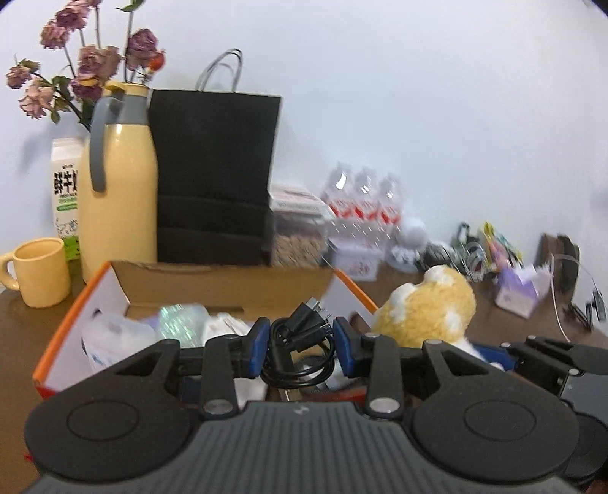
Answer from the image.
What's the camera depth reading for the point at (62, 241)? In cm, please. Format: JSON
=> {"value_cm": 32}
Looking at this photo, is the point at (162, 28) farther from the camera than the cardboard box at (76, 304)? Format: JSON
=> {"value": true}
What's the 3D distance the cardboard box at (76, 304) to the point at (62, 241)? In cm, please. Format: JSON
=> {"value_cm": 19}
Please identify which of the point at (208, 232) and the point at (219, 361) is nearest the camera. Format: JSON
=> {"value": "point at (219, 361)"}
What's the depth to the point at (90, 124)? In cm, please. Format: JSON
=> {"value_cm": 39}
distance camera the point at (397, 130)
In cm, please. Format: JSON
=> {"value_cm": 61}
